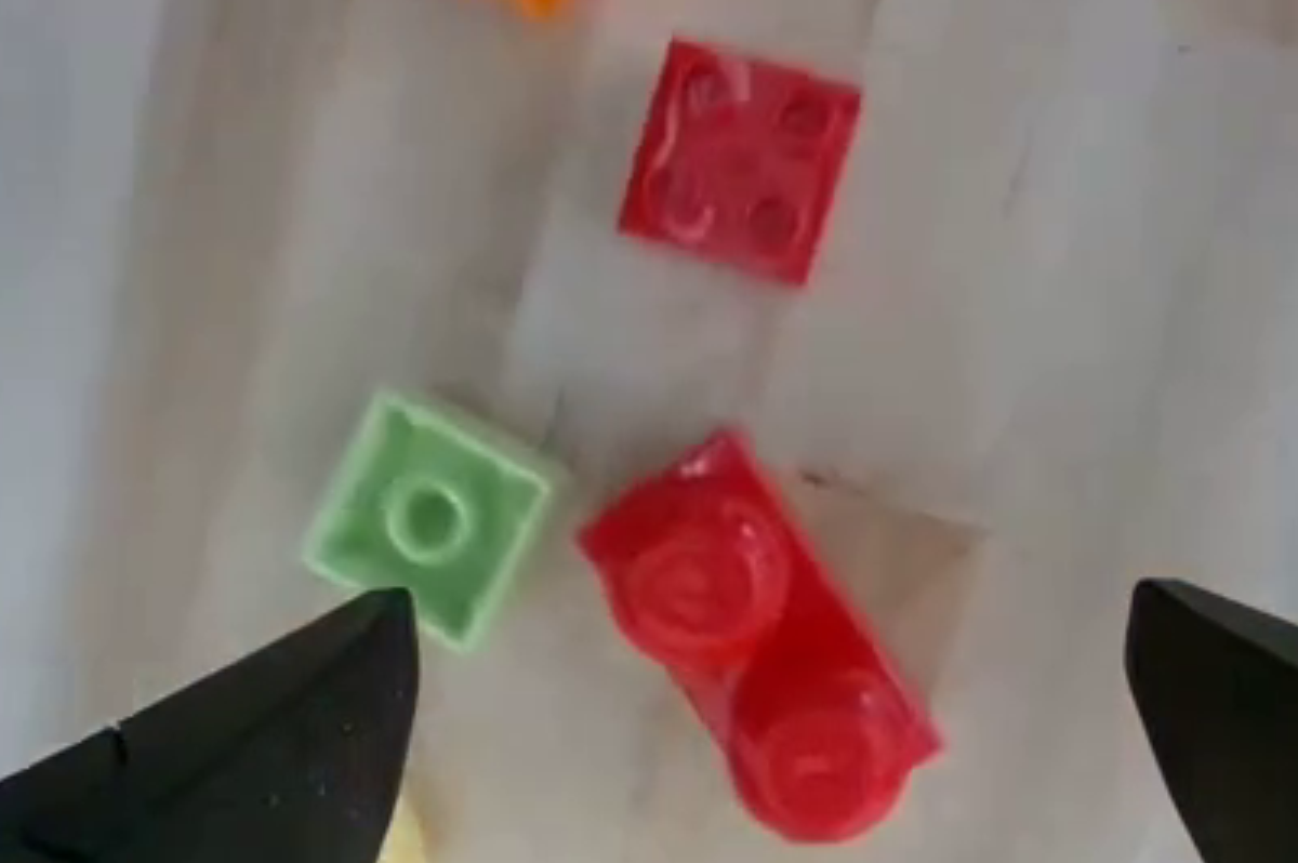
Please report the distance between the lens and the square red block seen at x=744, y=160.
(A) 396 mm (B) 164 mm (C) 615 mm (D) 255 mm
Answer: B
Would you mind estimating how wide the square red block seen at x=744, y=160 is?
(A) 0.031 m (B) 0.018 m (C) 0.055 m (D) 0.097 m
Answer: A
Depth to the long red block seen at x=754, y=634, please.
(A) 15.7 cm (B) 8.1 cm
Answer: A
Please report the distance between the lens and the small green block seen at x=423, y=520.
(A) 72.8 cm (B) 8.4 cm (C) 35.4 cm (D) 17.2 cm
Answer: D
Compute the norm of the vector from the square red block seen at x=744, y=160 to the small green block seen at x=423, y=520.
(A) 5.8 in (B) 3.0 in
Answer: B
